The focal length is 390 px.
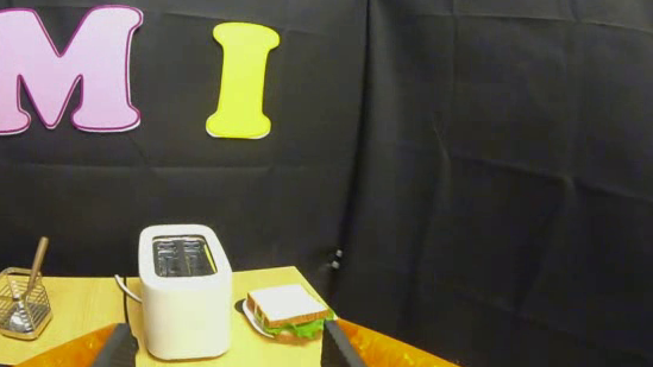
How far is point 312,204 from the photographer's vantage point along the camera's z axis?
1.068 meters

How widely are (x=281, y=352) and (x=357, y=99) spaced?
2.538 ft

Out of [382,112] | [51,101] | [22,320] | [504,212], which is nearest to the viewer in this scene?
[22,320]

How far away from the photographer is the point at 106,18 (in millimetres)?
657

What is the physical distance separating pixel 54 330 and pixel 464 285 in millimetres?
870

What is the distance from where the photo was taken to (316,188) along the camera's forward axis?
3.480ft

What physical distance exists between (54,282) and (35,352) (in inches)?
9.57

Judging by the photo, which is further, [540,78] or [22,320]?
[540,78]

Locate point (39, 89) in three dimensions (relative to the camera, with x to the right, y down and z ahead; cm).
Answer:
(-59.9, -22.7, 62.1)

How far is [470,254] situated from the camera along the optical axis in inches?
33.67

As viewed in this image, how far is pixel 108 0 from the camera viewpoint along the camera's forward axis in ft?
2.123

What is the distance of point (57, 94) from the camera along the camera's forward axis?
64.6 cm

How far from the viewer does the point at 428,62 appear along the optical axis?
2.936ft

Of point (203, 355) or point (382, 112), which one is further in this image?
point (382, 112)

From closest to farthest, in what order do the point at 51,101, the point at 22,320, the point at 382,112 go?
the point at 22,320 < the point at 51,101 < the point at 382,112

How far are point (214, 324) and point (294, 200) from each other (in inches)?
23.11

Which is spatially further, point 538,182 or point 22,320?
point 538,182

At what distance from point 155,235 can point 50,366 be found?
1.720 feet

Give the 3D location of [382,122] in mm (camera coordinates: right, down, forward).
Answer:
(156, -181, 1021)

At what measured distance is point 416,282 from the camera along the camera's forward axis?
3.181 feet

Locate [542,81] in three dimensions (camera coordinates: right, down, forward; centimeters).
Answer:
(47.9, -22.6, 69.7)

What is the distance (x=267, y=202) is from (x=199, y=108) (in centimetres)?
33.0

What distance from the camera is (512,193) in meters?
0.777
